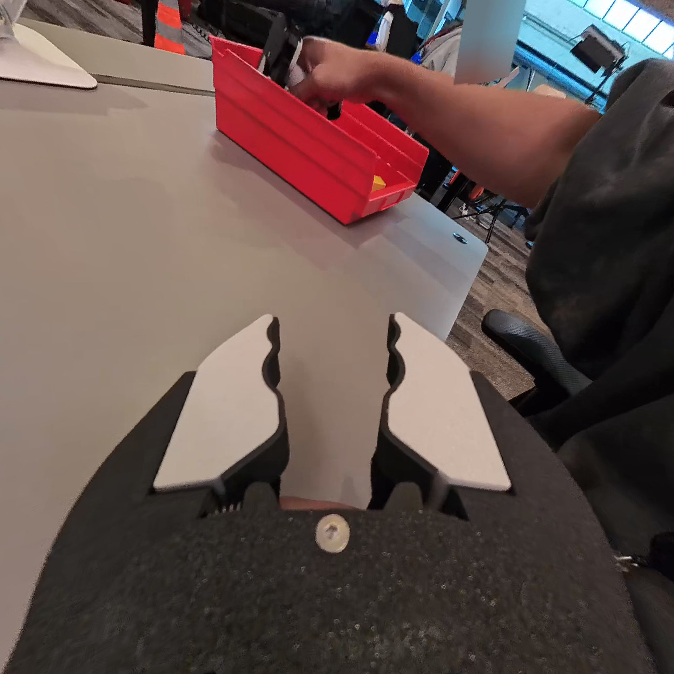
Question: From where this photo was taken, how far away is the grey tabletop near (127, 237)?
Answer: approximately 24.5 centimeters

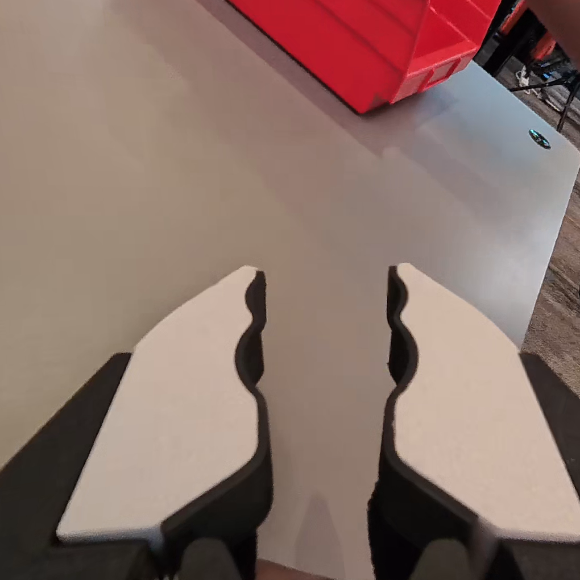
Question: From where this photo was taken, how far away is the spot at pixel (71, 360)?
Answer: approximately 18.6 centimeters

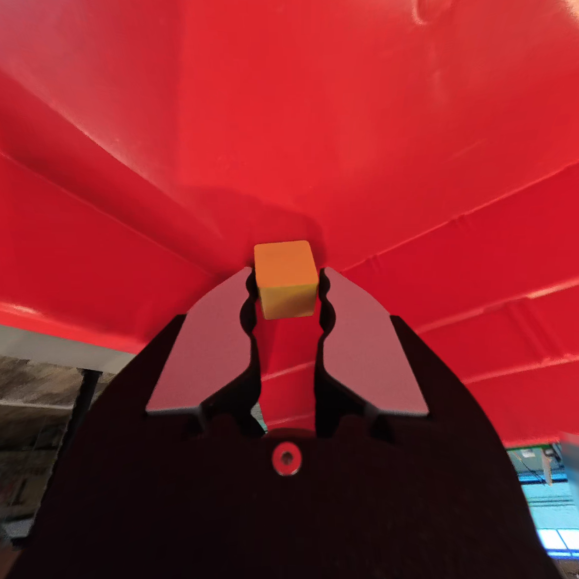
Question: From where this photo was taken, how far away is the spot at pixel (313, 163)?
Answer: approximately 10.0 centimeters

